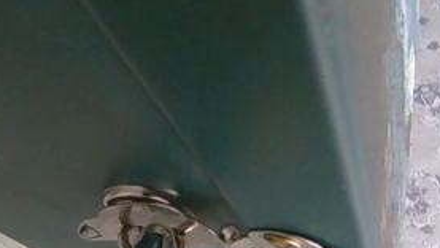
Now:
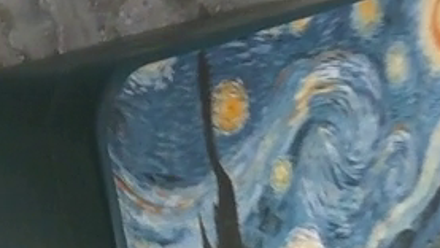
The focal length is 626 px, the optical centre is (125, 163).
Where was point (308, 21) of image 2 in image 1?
out of view
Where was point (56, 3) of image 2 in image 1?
out of view
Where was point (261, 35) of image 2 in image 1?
out of view
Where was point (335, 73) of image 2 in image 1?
out of view
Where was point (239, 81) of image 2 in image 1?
out of view
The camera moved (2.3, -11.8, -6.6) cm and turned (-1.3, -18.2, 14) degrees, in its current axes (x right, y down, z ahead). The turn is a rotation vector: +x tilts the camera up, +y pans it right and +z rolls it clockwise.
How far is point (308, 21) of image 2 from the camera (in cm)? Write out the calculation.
In image 1: out of view, so can't triangulate
Depth ≈ 16.3 cm
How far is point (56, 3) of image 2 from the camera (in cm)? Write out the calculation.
In image 1: out of view, so can't triangulate
Depth ≈ 20.1 cm
